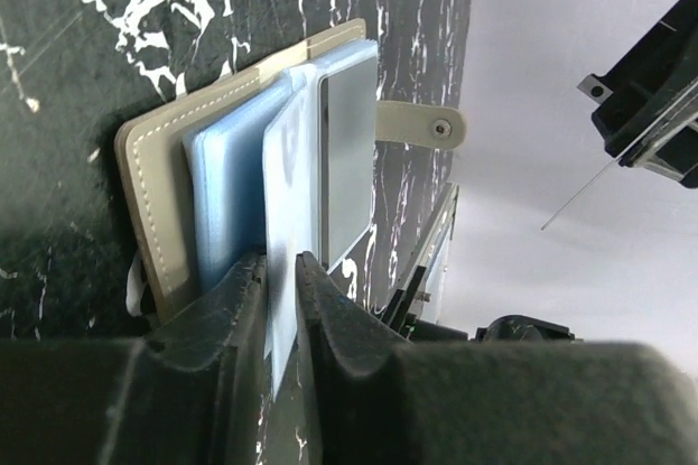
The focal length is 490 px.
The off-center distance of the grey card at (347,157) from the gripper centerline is 28 mm right.
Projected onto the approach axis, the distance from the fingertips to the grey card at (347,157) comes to 65 mm.
